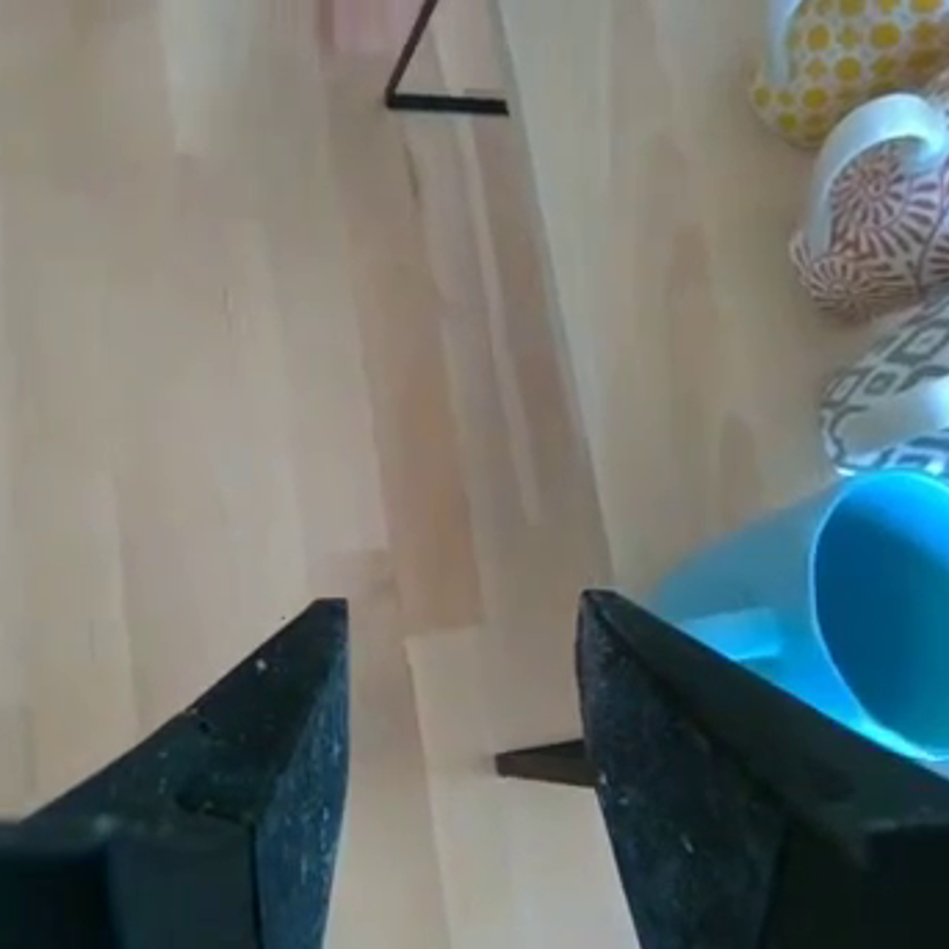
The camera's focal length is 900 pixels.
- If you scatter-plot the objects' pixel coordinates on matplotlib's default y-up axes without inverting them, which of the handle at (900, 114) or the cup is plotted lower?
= the handle
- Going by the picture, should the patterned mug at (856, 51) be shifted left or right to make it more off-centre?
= right
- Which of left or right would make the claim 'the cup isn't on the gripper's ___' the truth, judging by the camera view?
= left
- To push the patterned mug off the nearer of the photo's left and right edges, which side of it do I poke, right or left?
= left
